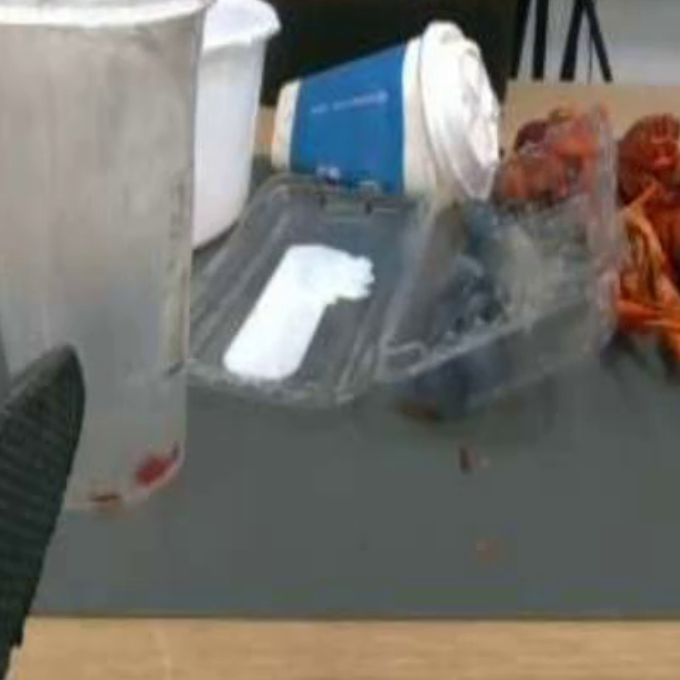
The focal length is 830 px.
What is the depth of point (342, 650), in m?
0.242
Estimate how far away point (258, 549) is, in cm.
27.4
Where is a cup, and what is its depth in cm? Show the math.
Position in the image: (402, 120)
Edges: (287, 83), (497, 123)
Size in the image = sqrt((497 - 287)^2 + (123 - 83)^2) = 214 px
Real size: about 13.9 cm
Distance = focal length * real size / size in the image = 830 * 13.9 / 214 = 53.9 cm
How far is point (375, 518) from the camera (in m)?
0.287
